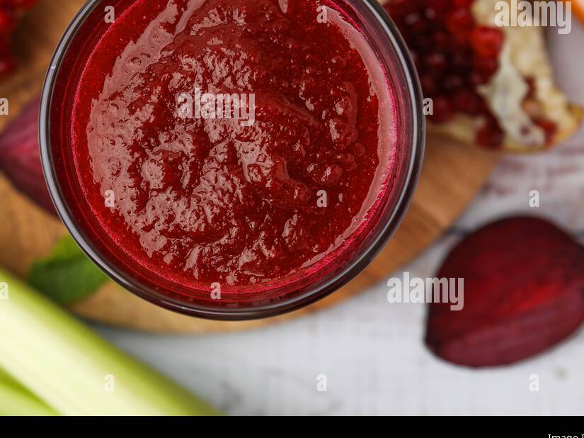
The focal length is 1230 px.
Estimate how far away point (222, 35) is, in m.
0.25
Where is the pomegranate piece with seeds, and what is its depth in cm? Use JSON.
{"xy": [459, 25], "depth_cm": 30.4}
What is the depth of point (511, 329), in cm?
32.1
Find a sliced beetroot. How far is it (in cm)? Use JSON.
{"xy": [514, 292], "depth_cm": 31.9}
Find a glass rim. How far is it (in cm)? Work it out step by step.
Pixel: (372, 237)
Edge pixels: (74, 15), (386, 242)
Size in the image = √((386 − 74)² + (242 − 15)²) = 386 px
Actual size ≈ 8.1 cm
Distance = focal length × actual size / size in the image = 1230 × 8.1 / 386 = 25.8 cm
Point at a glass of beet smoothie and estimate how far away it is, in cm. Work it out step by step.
Pixel: (231, 127)
Edge pixels: (54, 55), (407, 199)
Size in the image = √((407 − 54)² + (199 − 55)²) = 381 px
Actual size ≈ 8.0 cm
Distance = focal length × actual size / size in the image = 1230 × 8.0 / 381 = 25.8 cm
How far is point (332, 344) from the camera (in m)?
0.33
